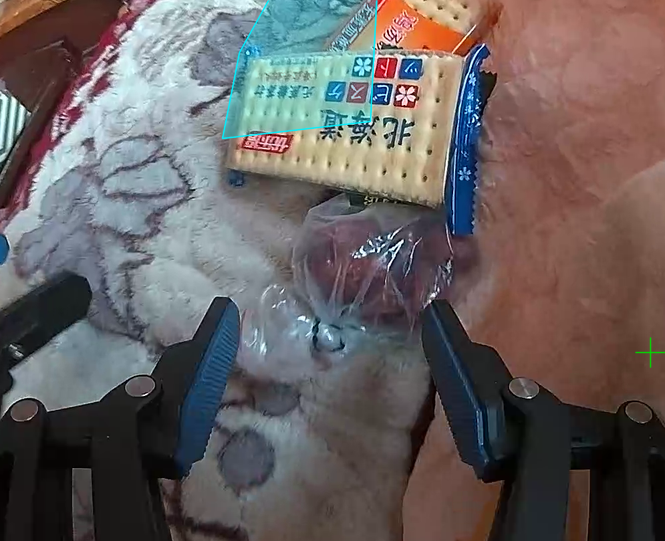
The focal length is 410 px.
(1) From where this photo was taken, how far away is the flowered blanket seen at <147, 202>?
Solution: 8.0 inches
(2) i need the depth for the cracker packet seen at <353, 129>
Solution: 5.9 inches
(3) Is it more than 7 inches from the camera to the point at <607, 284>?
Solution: no
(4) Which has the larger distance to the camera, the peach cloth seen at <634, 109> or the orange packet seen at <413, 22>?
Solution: the orange packet
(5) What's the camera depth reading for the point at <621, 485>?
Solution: 2.1 inches
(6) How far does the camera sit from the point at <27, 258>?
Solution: 8.0 inches
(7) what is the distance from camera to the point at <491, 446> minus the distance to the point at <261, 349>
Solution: -3.3 inches
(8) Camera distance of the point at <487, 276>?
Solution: 5.8 inches
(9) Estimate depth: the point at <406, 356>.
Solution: 6.1 inches
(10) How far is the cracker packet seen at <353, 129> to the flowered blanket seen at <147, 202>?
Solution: 4.8 inches
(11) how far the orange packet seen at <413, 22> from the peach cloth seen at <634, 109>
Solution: 4.4 inches
